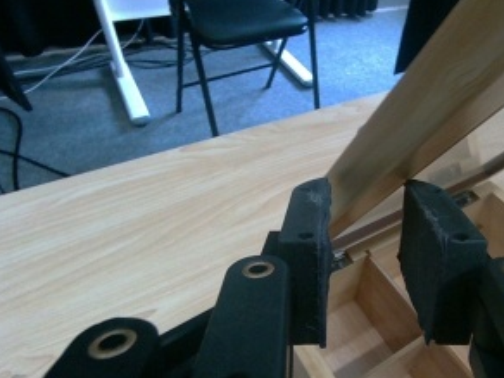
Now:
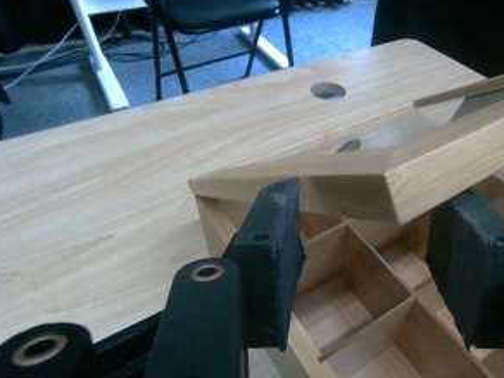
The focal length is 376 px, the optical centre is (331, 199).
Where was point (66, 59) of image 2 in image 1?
[87, 64]
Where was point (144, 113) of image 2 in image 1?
[183, 155]
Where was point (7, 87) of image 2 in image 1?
[28, 90]
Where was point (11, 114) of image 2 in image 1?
[31, 120]
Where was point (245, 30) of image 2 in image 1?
[267, 40]
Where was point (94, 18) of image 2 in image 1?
[117, 24]
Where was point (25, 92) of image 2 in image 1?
[45, 96]
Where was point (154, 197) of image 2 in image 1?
[199, 262]
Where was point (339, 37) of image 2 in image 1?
[360, 50]
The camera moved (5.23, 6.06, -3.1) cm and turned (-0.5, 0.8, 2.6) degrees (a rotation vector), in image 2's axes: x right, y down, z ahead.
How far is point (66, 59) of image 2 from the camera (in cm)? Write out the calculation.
Match in image 1: (87, 64)
Lens distortion: small
Without the rotation = (87, 64) rotated by (0.5, -0.8, -2.6) degrees = (73, 70)
Parallax in y = 70 − 59 = 11 px
Pixels from centre = 70 − 199 = -129 px
Depth = (focal length × move down − pixels from centre × move ahead) / parallax = (376 × 6.06 − (-129) × (-3.1)) / 11 = (2278.56 − 399.9) / 11 = 1878.66 / 11 = 170.8 cm
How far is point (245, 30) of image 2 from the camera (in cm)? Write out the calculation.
Match in image 1: (267, 40)
Lens distortion: small
Without the rotation = (267, 40) rotated by (0.5, -0.8, -2.6) degrees = (254, 39)
Parallax in x = 254 − 245 = 9 px, too small to triangulate
Depth by eye ≈ 200.0 cm
